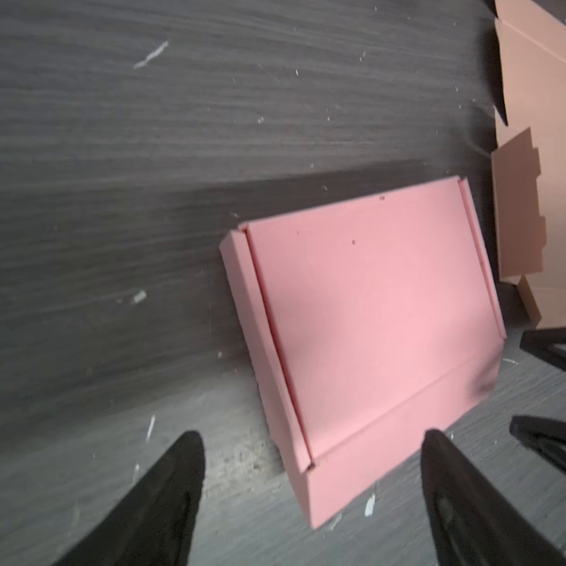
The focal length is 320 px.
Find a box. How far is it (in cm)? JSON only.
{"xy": [362, 279], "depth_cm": 15.8}
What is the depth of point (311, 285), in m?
0.145
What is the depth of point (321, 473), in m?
0.139
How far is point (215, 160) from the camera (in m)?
0.174
